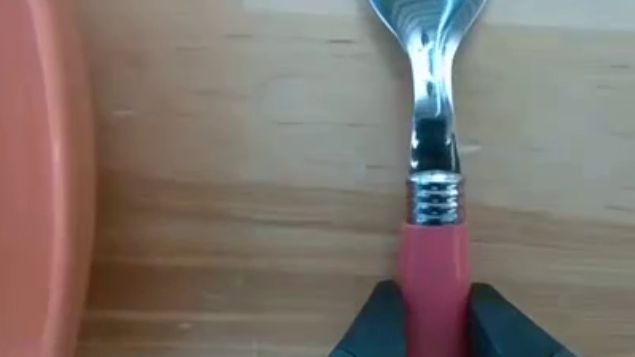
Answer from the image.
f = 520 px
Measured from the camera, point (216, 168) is 11.7cm away.
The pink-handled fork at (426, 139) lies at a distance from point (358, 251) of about 3.0cm.
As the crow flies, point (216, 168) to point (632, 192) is 8.8cm.
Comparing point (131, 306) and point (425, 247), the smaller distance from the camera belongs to point (425, 247).
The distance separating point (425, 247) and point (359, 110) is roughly 3.2cm.
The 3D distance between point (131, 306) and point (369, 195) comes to 6.2cm.
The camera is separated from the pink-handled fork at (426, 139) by 9.7cm.
